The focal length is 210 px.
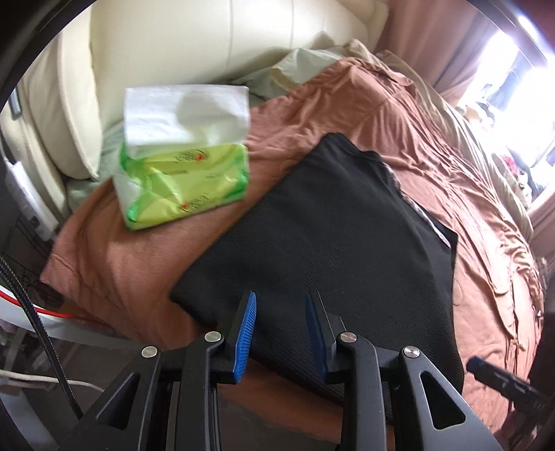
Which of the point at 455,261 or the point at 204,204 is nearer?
the point at 204,204

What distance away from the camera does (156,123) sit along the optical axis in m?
0.149

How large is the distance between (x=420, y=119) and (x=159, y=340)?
0.932 meters

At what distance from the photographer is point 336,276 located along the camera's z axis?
180 mm

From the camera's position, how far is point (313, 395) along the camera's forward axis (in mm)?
138

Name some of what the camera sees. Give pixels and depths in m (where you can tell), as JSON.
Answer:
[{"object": "folded black knit garment", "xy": [330, 226], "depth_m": 0.206}, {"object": "green tissue pack", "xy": [184, 180], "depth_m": 0.185}, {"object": "bed", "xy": [486, 215]}, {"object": "brown bedcover", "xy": [347, 101], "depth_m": 0.367}]

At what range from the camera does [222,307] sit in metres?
0.142

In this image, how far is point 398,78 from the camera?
1.688 ft

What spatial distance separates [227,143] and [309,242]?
0.126 metres

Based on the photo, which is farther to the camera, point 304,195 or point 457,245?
point 457,245

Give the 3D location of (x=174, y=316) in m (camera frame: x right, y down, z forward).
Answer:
(-0.084, 0.061, 0.150)

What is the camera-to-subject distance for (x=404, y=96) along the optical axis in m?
0.530

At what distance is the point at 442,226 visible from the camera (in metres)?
0.287

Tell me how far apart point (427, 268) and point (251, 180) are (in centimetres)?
24.2

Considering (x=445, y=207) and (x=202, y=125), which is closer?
(x=202, y=125)

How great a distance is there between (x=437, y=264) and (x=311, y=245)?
0.191 m

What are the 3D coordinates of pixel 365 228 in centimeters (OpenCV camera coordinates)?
(9.2, -1.3, 21.4)

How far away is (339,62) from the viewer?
352mm
